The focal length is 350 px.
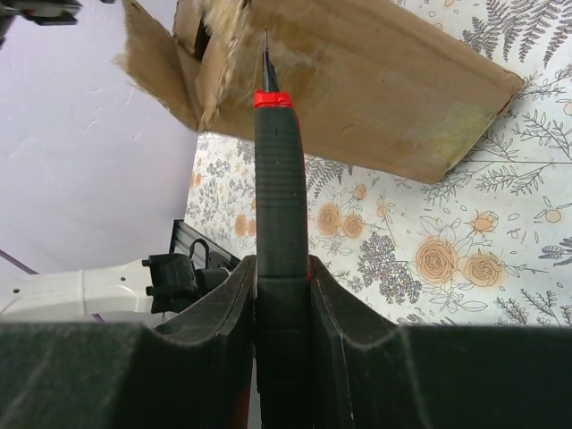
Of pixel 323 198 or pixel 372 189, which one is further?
pixel 323 198

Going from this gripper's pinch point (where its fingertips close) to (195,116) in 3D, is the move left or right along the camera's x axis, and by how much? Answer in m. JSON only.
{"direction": "left", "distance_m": 0.048}

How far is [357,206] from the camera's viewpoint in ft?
1.307

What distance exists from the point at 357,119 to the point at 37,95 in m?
0.677

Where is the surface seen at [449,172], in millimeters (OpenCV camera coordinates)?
(146, -42, 314)

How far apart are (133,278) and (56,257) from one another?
0.334 m

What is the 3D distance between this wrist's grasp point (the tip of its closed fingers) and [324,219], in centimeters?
29.4

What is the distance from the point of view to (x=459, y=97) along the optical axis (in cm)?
23.1

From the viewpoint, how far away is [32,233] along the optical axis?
0.676m

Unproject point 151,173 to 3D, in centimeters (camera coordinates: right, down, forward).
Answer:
(-30.2, -10.0, 78.5)

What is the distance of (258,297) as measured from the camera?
4.15 inches

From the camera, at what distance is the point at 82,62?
2.188ft

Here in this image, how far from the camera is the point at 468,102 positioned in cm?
23.7

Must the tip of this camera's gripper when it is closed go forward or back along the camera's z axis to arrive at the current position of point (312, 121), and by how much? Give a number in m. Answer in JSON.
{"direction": "forward", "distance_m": 0.052}

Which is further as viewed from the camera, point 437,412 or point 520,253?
point 520,253

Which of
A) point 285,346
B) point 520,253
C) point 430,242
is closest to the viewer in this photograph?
point 285,346

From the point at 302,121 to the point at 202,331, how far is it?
0.498 ft

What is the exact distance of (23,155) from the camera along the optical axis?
64.3 centimetres

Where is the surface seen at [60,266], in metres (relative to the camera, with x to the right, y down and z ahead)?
(-0.466, 0.100, 0.717)

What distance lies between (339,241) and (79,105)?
0.589 meters

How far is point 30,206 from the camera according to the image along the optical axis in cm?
66.5

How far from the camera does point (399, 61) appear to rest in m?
0.190

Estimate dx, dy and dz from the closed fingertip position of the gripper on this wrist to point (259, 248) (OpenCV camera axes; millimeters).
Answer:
(-7, -10, -39)

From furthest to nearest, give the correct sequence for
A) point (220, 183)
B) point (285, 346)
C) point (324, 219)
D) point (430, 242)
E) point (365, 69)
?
1. point (220, 183)
2. point (324, 219)
3. point (430, 242)
4. point (365, 69)
5. point (285, 346)

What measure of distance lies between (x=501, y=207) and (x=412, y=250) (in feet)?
0.289

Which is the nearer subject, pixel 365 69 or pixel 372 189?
pixel 365 69

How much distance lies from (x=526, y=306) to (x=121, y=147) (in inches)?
29.31
